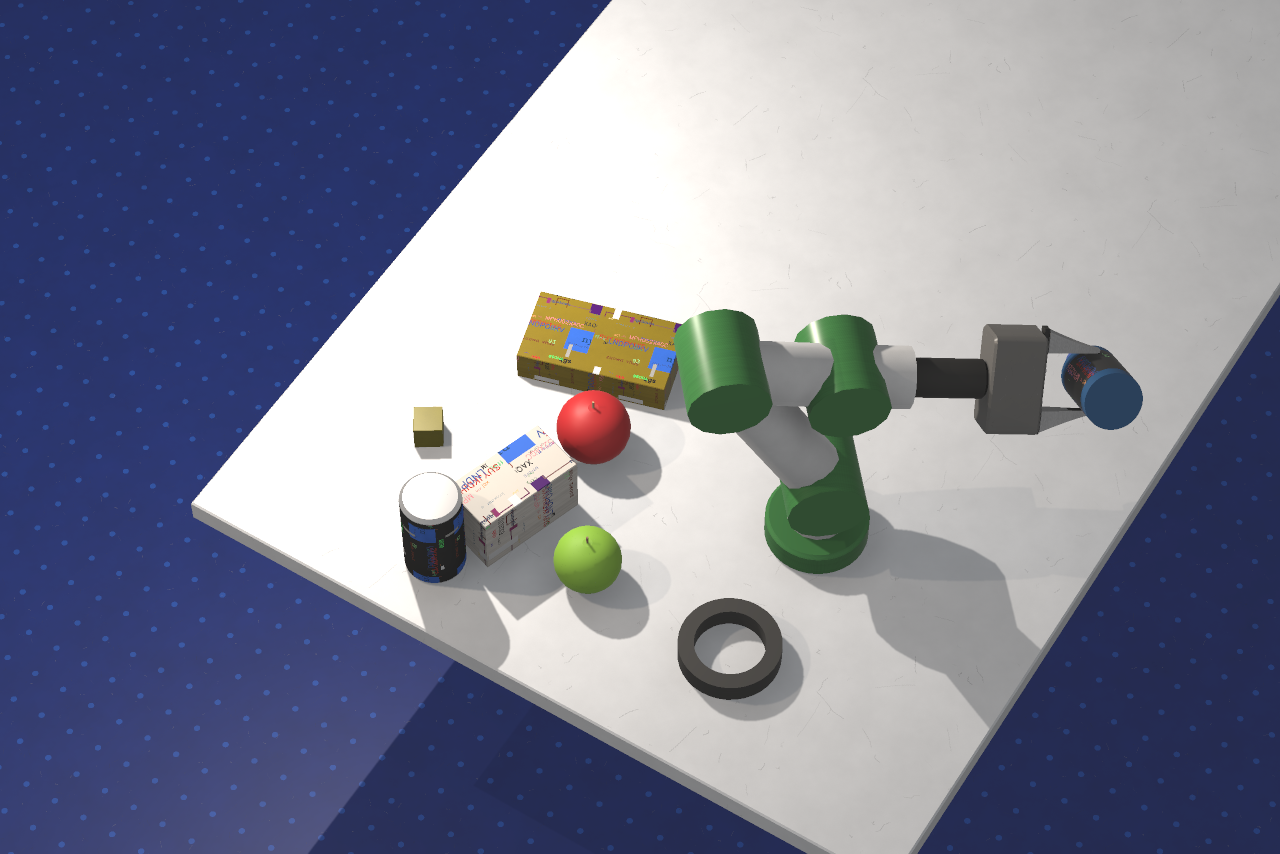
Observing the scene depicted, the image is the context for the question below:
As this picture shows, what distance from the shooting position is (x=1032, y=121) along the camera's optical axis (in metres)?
4.061

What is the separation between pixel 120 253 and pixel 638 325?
1190 millimetres

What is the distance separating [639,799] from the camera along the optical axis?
430.4cm

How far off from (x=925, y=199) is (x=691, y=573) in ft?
1.891

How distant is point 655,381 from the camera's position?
3800 mm

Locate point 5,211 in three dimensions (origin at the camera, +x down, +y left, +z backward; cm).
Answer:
(-29.9, 88.1, -482.8)

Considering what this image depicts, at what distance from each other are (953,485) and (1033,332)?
0.286 m

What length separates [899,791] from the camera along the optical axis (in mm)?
3556

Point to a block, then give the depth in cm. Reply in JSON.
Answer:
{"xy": [428, 426], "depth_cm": 377.5}

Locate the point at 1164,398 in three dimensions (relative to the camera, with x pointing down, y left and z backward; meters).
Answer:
(-0.031, -0.578, -3.836)

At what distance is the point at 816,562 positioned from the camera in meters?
3.682

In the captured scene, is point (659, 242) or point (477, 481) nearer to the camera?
point (477, 481)

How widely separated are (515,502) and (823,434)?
351 mm

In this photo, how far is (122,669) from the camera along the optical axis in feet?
14.465

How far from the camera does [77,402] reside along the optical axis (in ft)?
15.236

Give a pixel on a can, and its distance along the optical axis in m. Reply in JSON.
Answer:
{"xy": [432, 527], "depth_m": 3.604}

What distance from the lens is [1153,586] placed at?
4482mm

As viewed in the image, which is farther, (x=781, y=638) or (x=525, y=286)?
(x=525, y=286)

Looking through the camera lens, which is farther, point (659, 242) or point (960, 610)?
point (659, 242)
